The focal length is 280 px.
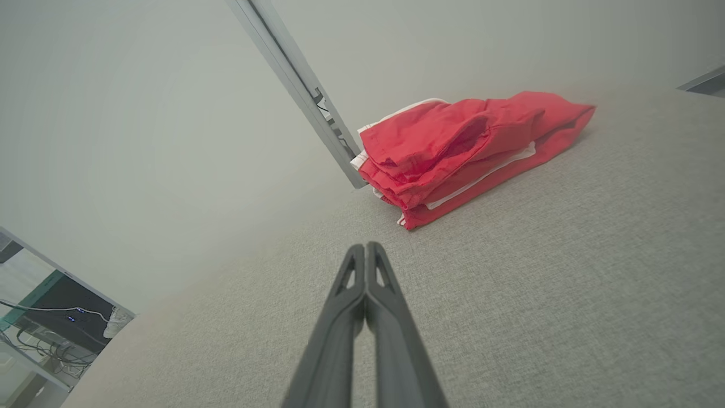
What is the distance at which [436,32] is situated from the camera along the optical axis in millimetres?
597

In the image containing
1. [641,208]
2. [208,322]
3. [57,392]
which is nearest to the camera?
[641,208]

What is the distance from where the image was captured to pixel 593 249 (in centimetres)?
17.7

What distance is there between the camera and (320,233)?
0.402 metres

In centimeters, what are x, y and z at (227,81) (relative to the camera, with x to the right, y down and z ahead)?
(-30.7, -33.2, 63.1)

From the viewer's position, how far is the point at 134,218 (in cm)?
80.1

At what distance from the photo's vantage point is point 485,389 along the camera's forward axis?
155 millimetres

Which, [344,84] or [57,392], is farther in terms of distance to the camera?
[57,392]

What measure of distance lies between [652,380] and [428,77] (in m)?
0.673

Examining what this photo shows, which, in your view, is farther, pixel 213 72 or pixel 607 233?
pixel 213 72

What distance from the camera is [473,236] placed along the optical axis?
0.778 feet

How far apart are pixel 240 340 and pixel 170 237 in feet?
2.286

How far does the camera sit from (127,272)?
2.963 ft

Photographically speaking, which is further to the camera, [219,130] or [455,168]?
[219,130]

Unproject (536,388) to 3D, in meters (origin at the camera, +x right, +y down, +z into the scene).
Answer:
(0.093, 0.086, 0.143)

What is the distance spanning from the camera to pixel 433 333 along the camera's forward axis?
7.61 inches

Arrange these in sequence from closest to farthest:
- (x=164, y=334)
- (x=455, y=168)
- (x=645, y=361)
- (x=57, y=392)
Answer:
1. (x=645, y=361)
2. (x=455, y=168)
3. (x=164, y=334)
4. (x=57, y=392)

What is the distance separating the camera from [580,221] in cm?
19.8

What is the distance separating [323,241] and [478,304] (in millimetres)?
230

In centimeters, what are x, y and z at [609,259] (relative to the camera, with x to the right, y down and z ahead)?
(15.5, 2.1, 16.8)

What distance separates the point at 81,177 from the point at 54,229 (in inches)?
9.50

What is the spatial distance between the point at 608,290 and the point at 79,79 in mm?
997

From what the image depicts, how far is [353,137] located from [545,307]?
618 mm
